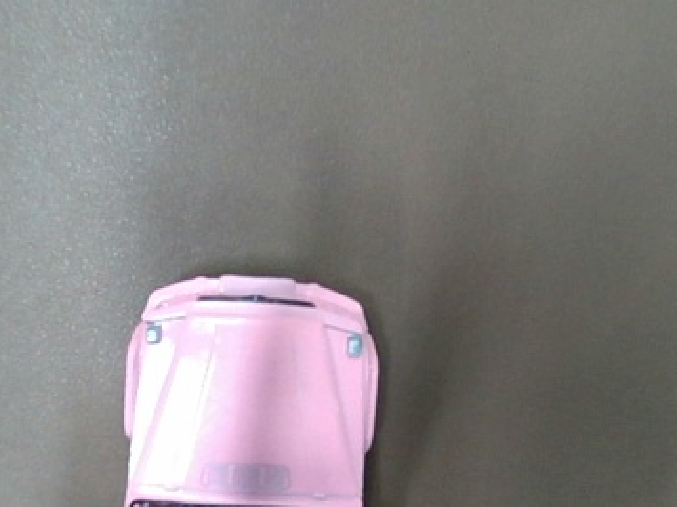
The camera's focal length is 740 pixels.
Input: Of the surface at x=323, y=128 and the surface at x=161, y=328, which is a longer way from the camera? Tell me briefly.
Output: The surface at x=323, y=128, I'd say.
Input: Next, the distance between the surface at x=323, y=128 and the surface at x=325, y=151. Tell me briefly.
Output: Estimated: 0.5 centimeters.
Input: What's the camera's distance to the surface at x=328, y=458? Answer in a sentence.
Output: It's about 13.3 centimeters away.
